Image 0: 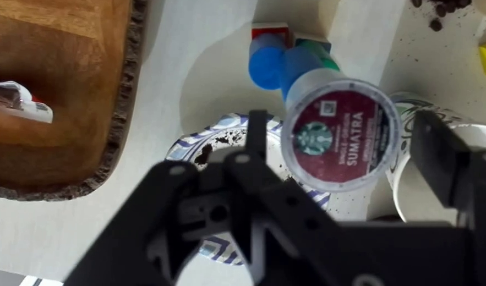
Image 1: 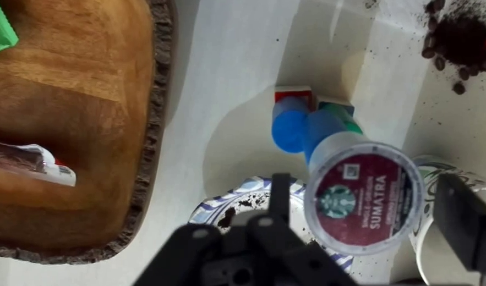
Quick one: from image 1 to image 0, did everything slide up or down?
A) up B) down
A
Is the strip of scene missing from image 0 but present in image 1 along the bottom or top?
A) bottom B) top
B
